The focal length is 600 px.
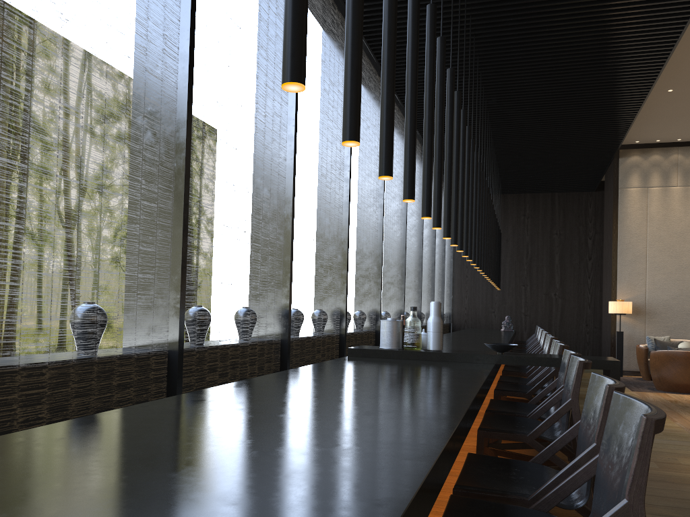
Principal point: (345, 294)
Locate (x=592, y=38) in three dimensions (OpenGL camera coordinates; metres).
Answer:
(2.58, 2.66, -6.21)

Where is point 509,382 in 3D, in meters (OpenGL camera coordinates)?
(1.36, -0.73, -4.92)

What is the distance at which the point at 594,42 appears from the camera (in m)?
6.30

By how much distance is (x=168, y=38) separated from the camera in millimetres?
3065

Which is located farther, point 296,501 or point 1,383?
point 1,383

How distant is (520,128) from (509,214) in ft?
17.1

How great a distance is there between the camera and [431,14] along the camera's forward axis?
11.5 ft

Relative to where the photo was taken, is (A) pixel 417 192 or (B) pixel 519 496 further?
(A) pixel 417 192

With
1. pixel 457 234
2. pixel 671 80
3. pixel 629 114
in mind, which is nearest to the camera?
pixel 457 234

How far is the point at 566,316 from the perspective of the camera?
1385 cm

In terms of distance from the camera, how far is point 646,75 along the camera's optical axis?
279 inches

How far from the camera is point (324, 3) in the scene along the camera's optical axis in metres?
5.66

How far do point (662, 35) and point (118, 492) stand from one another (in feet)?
22.7

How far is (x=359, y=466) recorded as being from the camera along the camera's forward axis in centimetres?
125

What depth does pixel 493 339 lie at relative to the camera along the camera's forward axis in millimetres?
7787

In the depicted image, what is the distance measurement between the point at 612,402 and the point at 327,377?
1.47 m

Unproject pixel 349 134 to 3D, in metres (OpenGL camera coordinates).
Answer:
(0.01, 0.52, -1.95)

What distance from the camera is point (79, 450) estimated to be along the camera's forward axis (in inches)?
51.7

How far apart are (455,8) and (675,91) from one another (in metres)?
4.35

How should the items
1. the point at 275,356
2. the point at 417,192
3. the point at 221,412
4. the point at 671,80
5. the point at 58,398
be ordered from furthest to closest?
the point at 417,192
the point at 671,80
the point at 275,356
the point at 58,398
the point at 221,412

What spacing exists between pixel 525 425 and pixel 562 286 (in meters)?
11.6

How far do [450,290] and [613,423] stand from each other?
13.1m

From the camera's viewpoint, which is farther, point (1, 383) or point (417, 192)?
point (417, 192)
